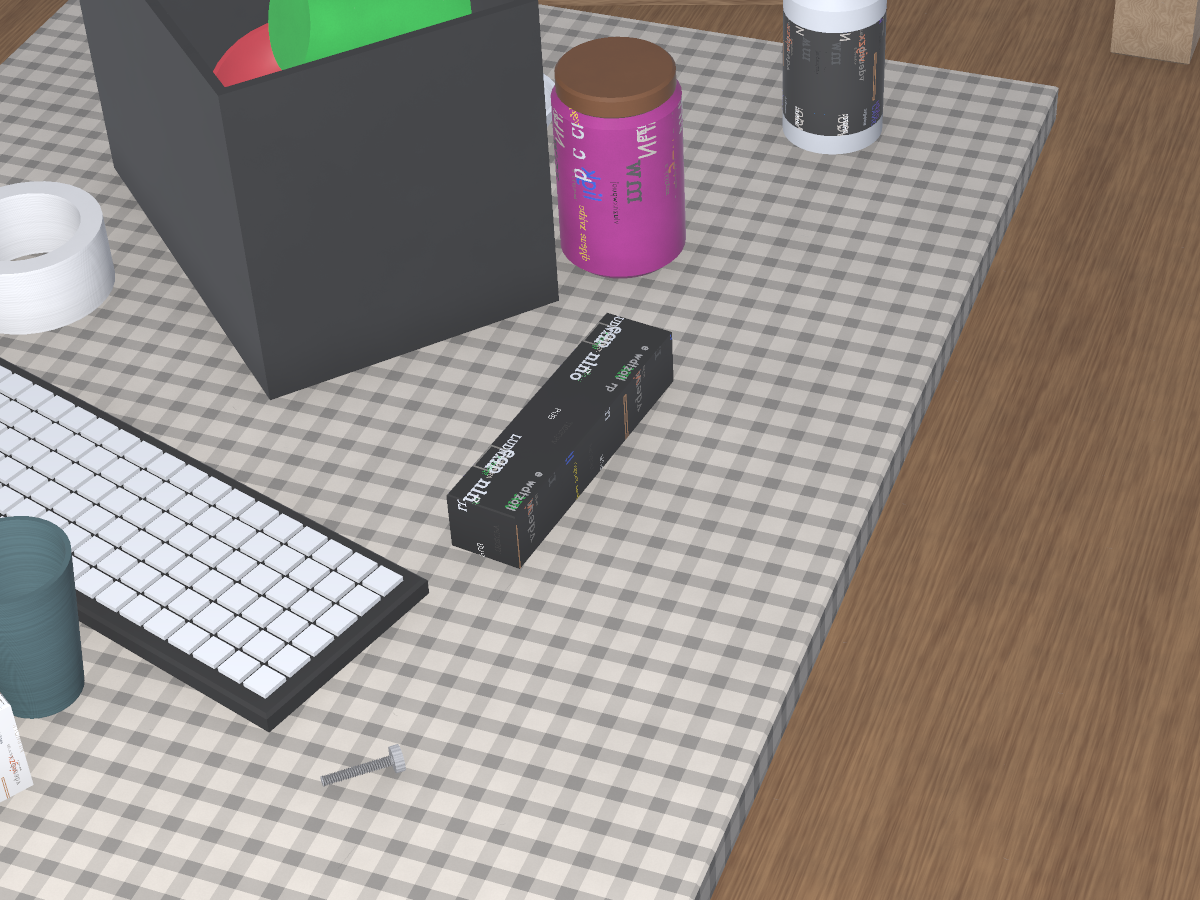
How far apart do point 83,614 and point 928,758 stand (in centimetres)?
116.9

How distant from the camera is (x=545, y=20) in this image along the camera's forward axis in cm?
184.2

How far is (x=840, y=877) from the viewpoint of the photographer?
223.0 cm

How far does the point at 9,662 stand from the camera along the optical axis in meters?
1.274

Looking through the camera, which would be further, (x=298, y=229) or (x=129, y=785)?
(x=298, y=229)

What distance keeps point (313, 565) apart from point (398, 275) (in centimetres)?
22.0

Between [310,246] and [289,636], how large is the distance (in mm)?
258

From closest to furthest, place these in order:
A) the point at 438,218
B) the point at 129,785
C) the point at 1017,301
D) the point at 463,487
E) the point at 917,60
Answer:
the point at 129,785, the point at 463,487, the point at 438,218, the point at 1017,301, the point at 917,60

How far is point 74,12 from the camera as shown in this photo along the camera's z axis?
1883 millimetres

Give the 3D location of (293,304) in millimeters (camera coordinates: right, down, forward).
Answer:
(-185, -88, 1474)

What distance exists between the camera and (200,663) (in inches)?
51.79

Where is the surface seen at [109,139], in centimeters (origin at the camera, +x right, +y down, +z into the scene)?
(-34.1, -21.6, 169.5)

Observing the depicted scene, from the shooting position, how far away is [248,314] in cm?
148.2

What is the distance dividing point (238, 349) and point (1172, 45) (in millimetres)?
2022

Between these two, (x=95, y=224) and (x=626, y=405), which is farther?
(x=95, y=224)

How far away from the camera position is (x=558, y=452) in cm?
139.6

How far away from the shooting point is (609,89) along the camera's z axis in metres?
1.505
